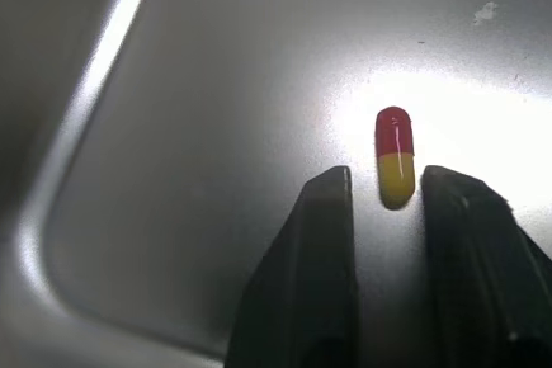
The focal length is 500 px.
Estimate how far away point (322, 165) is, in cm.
10.7
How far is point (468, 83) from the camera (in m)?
0.110
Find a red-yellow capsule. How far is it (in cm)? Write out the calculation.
Location: (392, 124)
Endpoints: (392, 107), (398, 207)
Span in pixels = sqrt((398 - 392)^2 + (207 - 107)^2) = 100 px
Actual span ≈ 2.1 cm
Distance = focal length * actual span / span in pixels = 500 * 2.1 / 100 = 10.5 cm
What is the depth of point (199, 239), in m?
0.101
